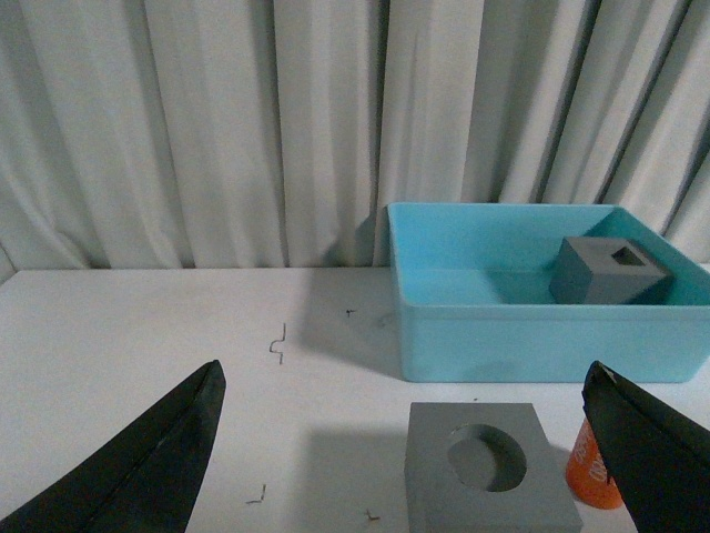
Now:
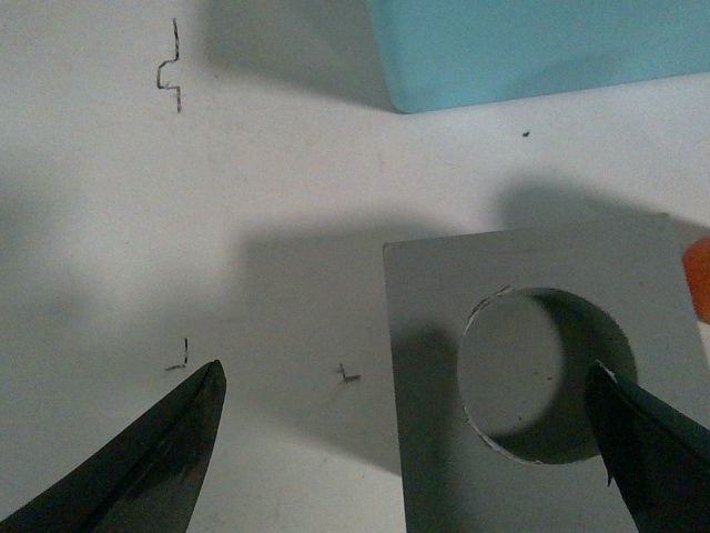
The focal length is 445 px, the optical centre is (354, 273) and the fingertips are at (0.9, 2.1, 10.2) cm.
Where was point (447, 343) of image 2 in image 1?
[441, 439]
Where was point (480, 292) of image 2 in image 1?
[456, 423]
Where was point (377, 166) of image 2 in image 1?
[393, 404]
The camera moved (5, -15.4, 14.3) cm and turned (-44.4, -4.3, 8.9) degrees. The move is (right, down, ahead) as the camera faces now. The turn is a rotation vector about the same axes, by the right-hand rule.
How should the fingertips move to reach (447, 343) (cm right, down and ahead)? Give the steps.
In image 1: (441, 439)
Lens distortion: small
Without the rotation = (441, 439) rotated by (44.4, 4.3, -8.9) degrees = (479, 56)
Shift in y = 56 − 343 = -287 px
Pixels from centre = 56 − 273 = -217 px
Depth = (focal length × move down − pixels from centre × move ahead) ÷ shift = (445 × (-15.4) − (-217) × 14.3) ÷ (-287) = (-6853 − (-3103.1)) ÷ (-287) = -3749.9 ÷ (-287) = 13.1 cm
Right of the camera = (x − centre x) × depth ÷ focal length = (447 − 354) × 13.1 ÷ 445 = 2.7 cm
Down from the camera = (y − centre y) × depth ÷ focal length = (343 − 273) × 13.1 ÷ 445 = 2.1 cm
Offset = (right, down, depth) − fingertips = (2.7, 2.1, 13.1) − (0.9, 2.1, 10.2) = (1.8, 0.0, 2.9) cm
Between the fingers? no
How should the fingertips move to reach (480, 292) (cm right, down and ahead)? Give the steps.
In image 1: (456, 423)
Lens distortion: small
Without the rotation = (456, 423) rotated by (44.4, 4.3, -8.9) degrees = (496, 35)
Shift in y = 35 − 292 = -257 px
Pixels from centre = 35 − 273 = -238 px
Depth = (focal length × move down − pixels from centre × move ahead) ÷ shift = (445 × (-15.4) − (-238) × 14.3) ÷ (-257) = (-6853 − (-3403.4)) ÷ (-257) = -3449.6 ÷ (-257) = 13.4 cm
Right of the camera = (x − centre x) × depth ÷ focal length = (480 − 354) × 13.4 ÷ 445 = 3.8 cm
Down from the camera = (y − centre y) × depth ÷ focal length = (292 − 273) × 13.4 ÷ 445 = 0.6 cm
Offset = (right, down, depth) − fingertips = (3.8, 0.6, 13.4) − (0.9, 2.1, 10.2) = (2.9, -1.5, 3.2) cm
Between the fingers? no
